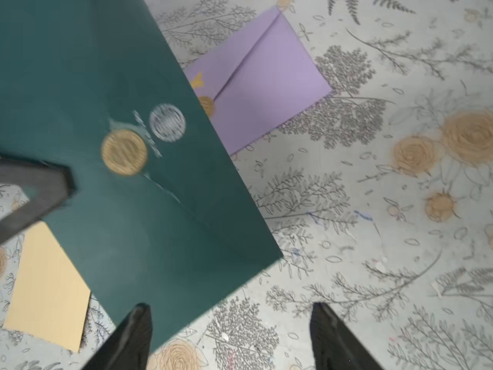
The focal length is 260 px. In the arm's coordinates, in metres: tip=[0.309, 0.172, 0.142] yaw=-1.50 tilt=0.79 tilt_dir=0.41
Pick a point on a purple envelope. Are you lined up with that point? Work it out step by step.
Purple envelope: pixel (265, 88)
Spot straight below the gripper: (282, 280)
Offset right in the picture ≈ -0.008 m
Offset up in the picture ≈ 0.160 m
Picture right, in the arm's axes = (cos(yaw), sin(yaw)) = (cos(-1.50), sin(-1.50)) = (0.071, -0.997)
Picture up, in the arm's axes = (-sin(yaw), cos(yaw)) = (0.997, 0.071)
Move = offset right × picture right + offset up × picture up = -0.008 × (0.071, -0.997) + 0.160 × (0.997, 0.071) = (0.159, 0.019) m
Target = tip + move = (0.309, 0.172) + (0.159, 0.019) = (0.468, 0.191) m
Length of the move = √(0.159² + 0.019²) = 0.160 m
Lined up (within 0.02 m)? 0.160 ≥ 0.02, so no
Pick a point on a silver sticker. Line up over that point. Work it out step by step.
Silver sticker: pixel (167, 123)
Spot straight below the gripper: (282, 280)
Offset right in the picture ≈ -0.048 m
Offset up in the picture ≈ 0.088 m
Picture right, in the arm's axes = (cos(yaw), sin(yaw)) = (cos(-1.50), sin(-1.50)) = (0.071, -0.997)
Picture up, in the arm's axes = (-sin(yaw), cos(yaw)) = (0.997, 0.071)
Move = offset right × picture right + offset up × picture up = -0.048 × (0.071, -0.997) + 0.088 × (0.997, 0.071) = (0.084, 0.054) m
Target = tip + move = (0.309, 0.172) + (0.084, 0.054) = (0.393, 0.226) m
Length of the move = √(0.084² + 0.054²) = 0.100 m
Already lined up (within 0.02 m)? 0.100 ≥ 0.02, so no
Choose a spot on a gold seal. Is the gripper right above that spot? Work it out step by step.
Gold seal: pixel (125, 151)
Spot straight below the gripper: (282, 280)
Offset right in the picture ≈ -0.071 m
Offset up in the picture ≈ 0.072 m
Picture right, in the arm's axes = (cos(yaw), sin(yaw)) = (cos(-1.50), sin(-1.50)) = (0.071, -0.997)
Picture up, in the arm's axes = (-sin(yaw), cos(yaw)) = (0.997, 0.071)
Move = offset right × picture right + offset up × picture up = -0.071 × (0.071, -0.997) + 0.072 × (0.997, 0.071) = (0.067, 0.076) m
Target = tip + move = (0.309, 0.172) + (0.067, 0.076) = (0.376, 0.248) m
Length of the move = √(0.067² + 0.076²) = 0.101 m
Lined up (within 0.02 m)? 0.101 ≥ 0.02, so no
